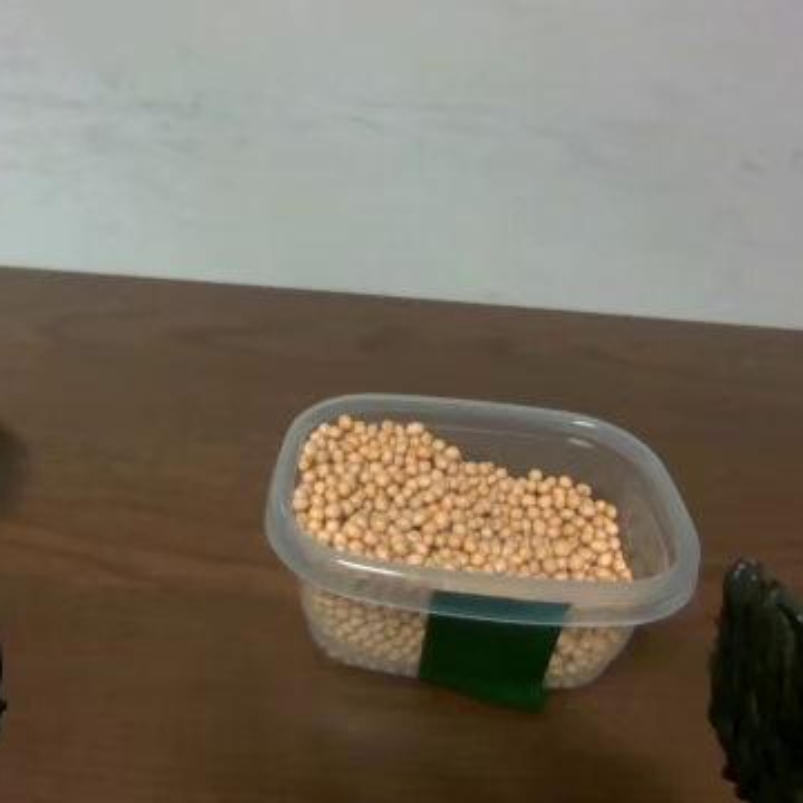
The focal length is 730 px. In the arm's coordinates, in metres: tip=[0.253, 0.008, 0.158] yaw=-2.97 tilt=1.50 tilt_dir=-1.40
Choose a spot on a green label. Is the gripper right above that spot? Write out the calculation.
Green label: at (485, 656)
Spot straight below the gripper: below the picture
Error right in the picture ≈ 0.058 m
Error up in the picture ≈ 0.123 m
Picture right, in the arm's axes = (cos(yaw), sin(yaw)) = (cos(-2.97), sin(-2.97)) = (-0.985, -0.171)
Picture up, in the arm's axes = (-sin(yaw), cos(yaw)) = (0.171, -0.985)
Move = error right * picture right + error up * picture up = 0.058 * (-0.985, -0.171) + 0.123 * (0.171, -0.985) = (-0.036, -0.131) m
New position = tip + move = (0.253, 0.008) + (-0.036, -0.131) = (0.217, -0.123) m
Length of the move = sqrt((-0.036)^2 + (-0.131)^2) = 0.136 m
Lined up (within 0.02 m)? 0.136 >= 0.02, so no
